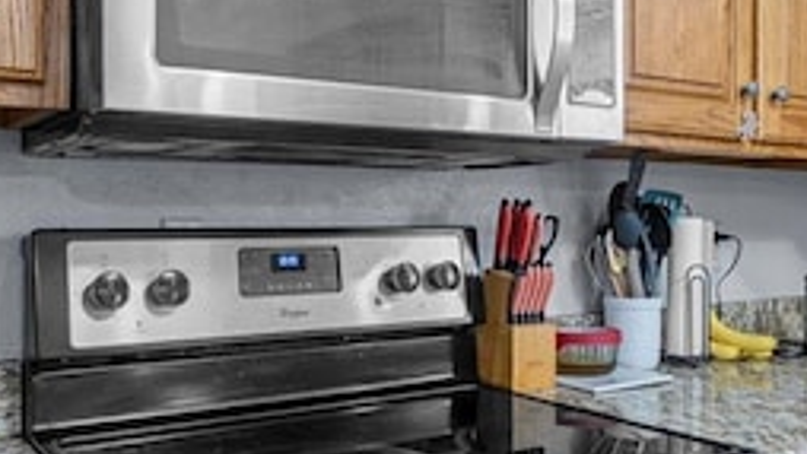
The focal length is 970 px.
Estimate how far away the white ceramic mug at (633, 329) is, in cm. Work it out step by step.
Edge pixels: (633, 297), (633, 370)
Actual size ≈ 14.0 cm
Size in the image = 370 − 297 = 73 px
Depth = focal length × actual size / size in the image = 970 × 14.0 / 73 = 186.0 cm
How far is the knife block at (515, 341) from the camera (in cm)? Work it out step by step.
Edge pixels: (528, 270), (528, 395)
Actual size ≈ 21.5 cm
Size in the image = 395 − 270 = 125 px
Depth = focal length × actual size / size in the image = 970 × 21.5 / 125 = 166.8 cm
